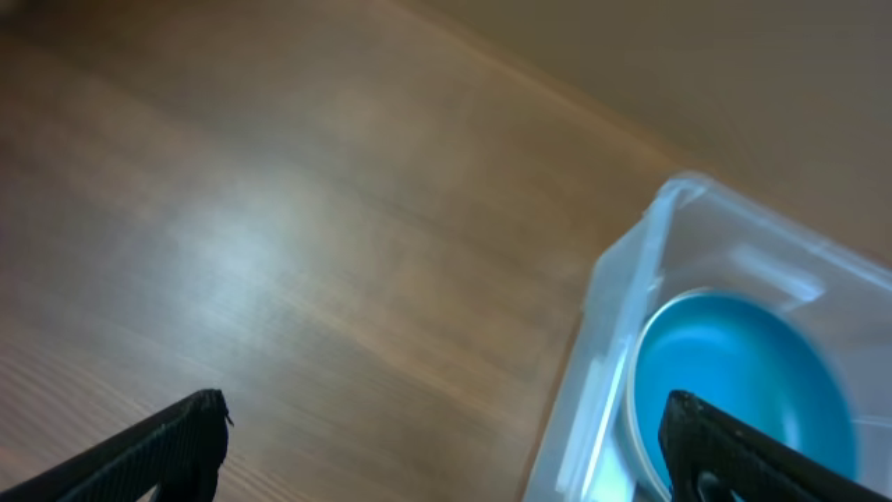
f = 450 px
how much to nudge the hand left or right for the container at (707, 241) I'd say 9.2in to the right.
Tell me how far into the scene the container at (707, 241) sits, measured from the camera. The container at (707, 241) sits about 15.9in away.
